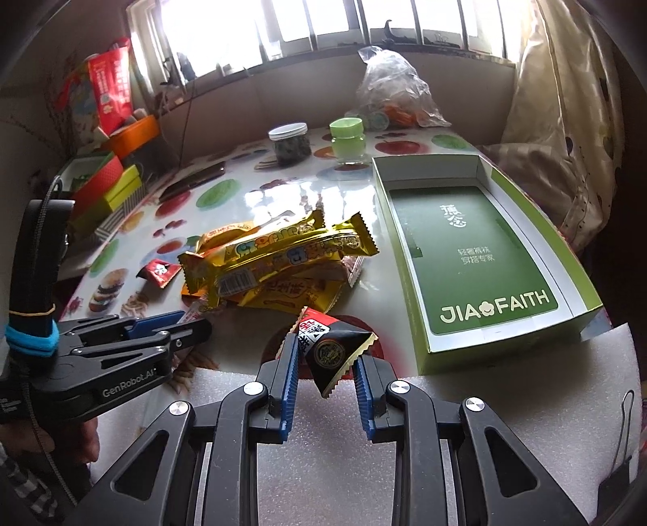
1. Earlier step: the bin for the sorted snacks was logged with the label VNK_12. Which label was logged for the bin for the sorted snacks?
The bin was logged with the label VNK_12.
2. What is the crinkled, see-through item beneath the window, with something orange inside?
A clear plastic bag
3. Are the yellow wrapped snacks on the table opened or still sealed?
They look sealed
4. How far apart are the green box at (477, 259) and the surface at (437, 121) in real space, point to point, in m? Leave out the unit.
0.380
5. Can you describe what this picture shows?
A black gripper with blue-lined jaws is at a small red and black packet, on a table with yellow-wrapped snacks, a green and white box and jars below a barred window.
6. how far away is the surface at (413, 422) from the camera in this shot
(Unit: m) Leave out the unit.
0.060
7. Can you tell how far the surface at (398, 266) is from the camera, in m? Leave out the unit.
0.187
